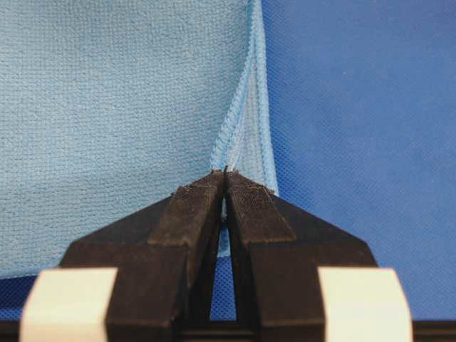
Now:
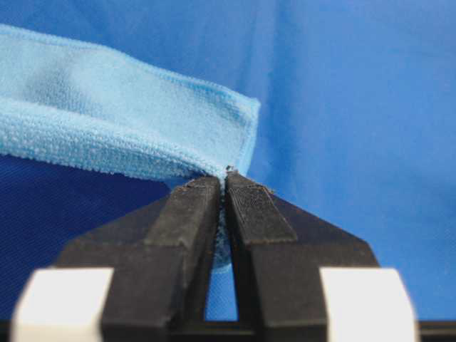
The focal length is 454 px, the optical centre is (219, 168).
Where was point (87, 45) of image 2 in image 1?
out of view
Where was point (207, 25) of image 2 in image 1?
out of view
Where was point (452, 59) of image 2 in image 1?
out of view
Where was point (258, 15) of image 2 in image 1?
out of view
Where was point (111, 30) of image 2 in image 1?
out of view
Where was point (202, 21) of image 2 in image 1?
out of view
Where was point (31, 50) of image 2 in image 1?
out of view
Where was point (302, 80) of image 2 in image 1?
out of view
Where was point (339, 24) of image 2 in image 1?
out of view
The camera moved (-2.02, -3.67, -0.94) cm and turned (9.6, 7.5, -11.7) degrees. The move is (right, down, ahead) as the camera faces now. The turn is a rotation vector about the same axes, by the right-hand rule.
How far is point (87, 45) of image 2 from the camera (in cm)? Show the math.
Match in image 1: out of view, so can't triangulate
Depth by eye ≈ 20.6 cm
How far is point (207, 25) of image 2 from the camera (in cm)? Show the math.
Match in image 1: out of view, so can't triangulate
Depth by eye ≈ 23.5 cm
